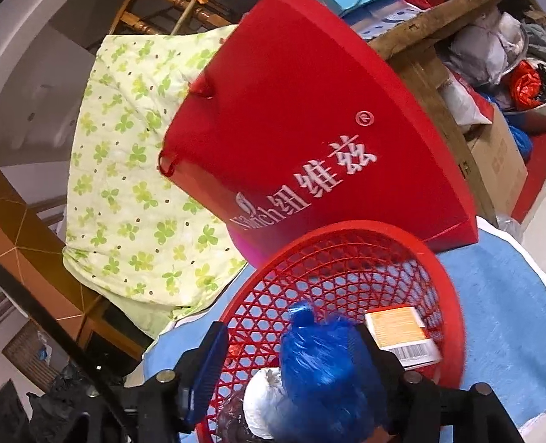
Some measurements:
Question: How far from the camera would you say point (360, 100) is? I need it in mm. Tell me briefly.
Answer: The camera sees point (360, 100) at a depth of 182 mm.

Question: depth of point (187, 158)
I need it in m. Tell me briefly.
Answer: Seen from the camera, point (187, 158) lies at a depth of 0.273 m.

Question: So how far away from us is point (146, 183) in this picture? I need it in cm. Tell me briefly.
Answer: From where the picture was taken, point (146, 183) is about 107.4 cm away.

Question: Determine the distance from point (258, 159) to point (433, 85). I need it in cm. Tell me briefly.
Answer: The real-world distance between point (258, 159) and point (433, 85) is approximately 41.5 cm.

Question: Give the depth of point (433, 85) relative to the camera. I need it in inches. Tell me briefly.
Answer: Looking through the camera, point (433, 85) is about 15.0 in away.

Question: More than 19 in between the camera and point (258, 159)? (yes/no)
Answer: no

